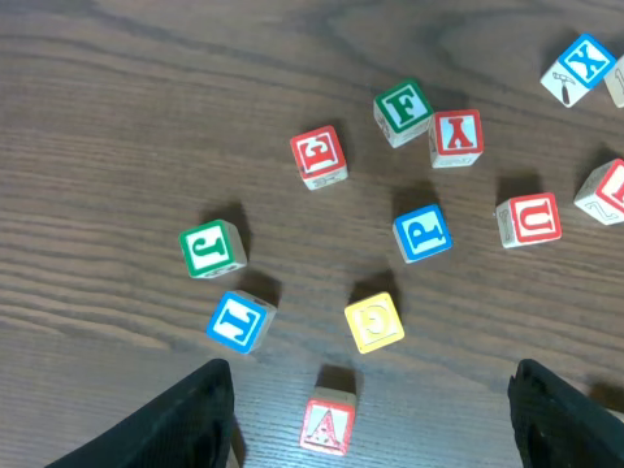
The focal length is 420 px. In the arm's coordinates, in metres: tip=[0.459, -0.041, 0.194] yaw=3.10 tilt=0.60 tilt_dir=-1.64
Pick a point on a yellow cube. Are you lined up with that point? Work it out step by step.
Yellow cube: at (372, 316)
Going straight down, the gripper lands at: (360, 328)
Error right in the picture ≈ 0.007 m
Error up in the picture ≈ 0.006 m
Picture right, in the arm's axes = (cos(yaw), sin(yaw)) = (cos(3.10), sin(3.10)) = (-0.999, 0.042)
Picture up, in the arm's axes = (-sin(yaw), cos(yaw)) = (-0.042, -0.999)
Move = error right * picture right + error up * picture up = 0.007 * (-0.999, 0.042) + 0.006 * (-0.042, -0.999) = (-0.007, -0.006) m
Goal = tip + move = (0.459, -0.041) + (-0.007, -0.006) = (0.452, -0.047) m
Distance to move = sqrt((-0.007)^2 + (-0.006)^2) = 0.009 m
Lined up (within 0.02 m)? 0.009 < 0.02, so yes
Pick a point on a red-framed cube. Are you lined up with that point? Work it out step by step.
Red-framed cube: at (317, 150)
Going straight down, the gripper lands at: (360, 328)
Error right in the picture ≈ -0.030 m
Error up in the picture ≈ 0.113 m
Picture right, in the arm's axes = (cos(yaw), sin(yaw)) = (cos(3.10), sin(3.10)) = (-0.999, 0.042)
Picture up, in the arm's axes = (-sin(yaw), cos(yaw)) = (-0.042, -0.999)
Move = error right * picture right + error up * picture up = -0.030 * (-0.999, 0.042) + 0.113 * (-0.042, -0.999) = (0.025, -0.114) m
Goal = tip + move = (0.459, -0.041) + (0.025, -0.114) = (0.484, -0.155) m
Distance to move = sqrt(0.025^2 + (-0.114)^2) = 0.117 m
Lined up (within 0.02 m)? 0.117 >= 0.02, so no
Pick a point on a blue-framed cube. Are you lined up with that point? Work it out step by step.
Blue-framed cube: at (421, 229)
Going straight down, the gripper lands at: (360, 328)
Error right in the picture ≈ 0.037 m
Error up in the picture ≈ 0.062 m
Picture right, in the arm's axes = (cos(yaw), sin(yaw)) = (cos(3.10), sin(3.10)) = (-0.999, 0.042)
Picture up, in the arm's axes = (-sin(yaw), cos(yaw)) = (-0.042, -0.999)
Move = error right * picture right + error up * picture up = 0.037 * (-0.999, 0.042) + 0.062 * (-0.042, -0.999) = (-0.040, -0.060) m
Goal = tip + move = (0.459, -0.041) + (-0.040, -0.060) = (0.419, -0.101) m
Distance to move = sqrt((-0.040)^2 + (-0.060)^2) = 0.072 m
Lined up (within 0.02 m)? 0.072 >= 0.02, so no
